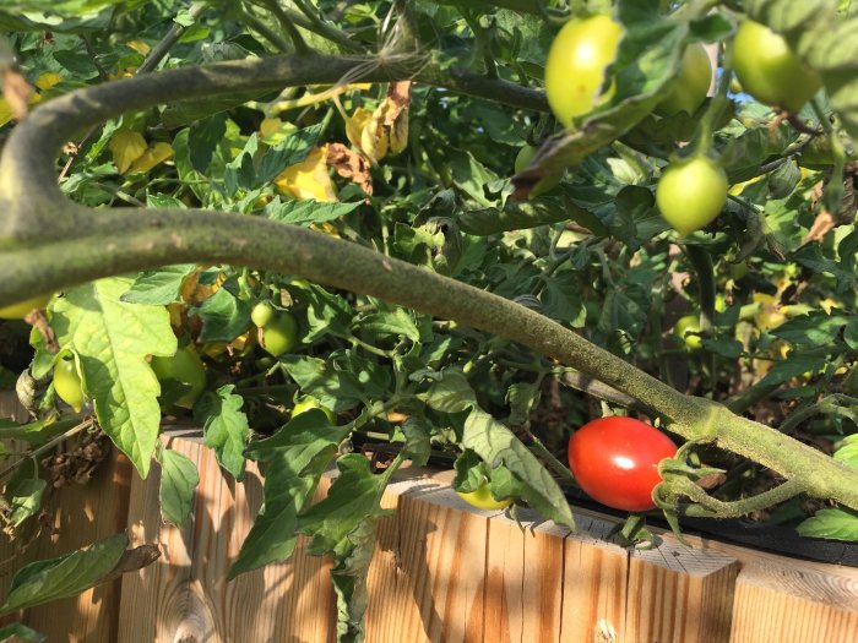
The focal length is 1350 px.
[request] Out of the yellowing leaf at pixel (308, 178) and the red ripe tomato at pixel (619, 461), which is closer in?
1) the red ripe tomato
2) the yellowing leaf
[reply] 1
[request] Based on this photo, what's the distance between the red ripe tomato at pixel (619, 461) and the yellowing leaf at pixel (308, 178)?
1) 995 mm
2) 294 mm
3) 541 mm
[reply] 2
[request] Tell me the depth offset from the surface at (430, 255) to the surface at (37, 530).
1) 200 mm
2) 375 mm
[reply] 1
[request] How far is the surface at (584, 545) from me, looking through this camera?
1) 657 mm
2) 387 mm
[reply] 1
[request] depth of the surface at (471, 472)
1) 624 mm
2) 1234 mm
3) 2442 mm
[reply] 1
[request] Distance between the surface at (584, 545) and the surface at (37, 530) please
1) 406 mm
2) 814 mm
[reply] 1
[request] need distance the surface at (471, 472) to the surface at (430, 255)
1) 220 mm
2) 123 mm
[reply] 2
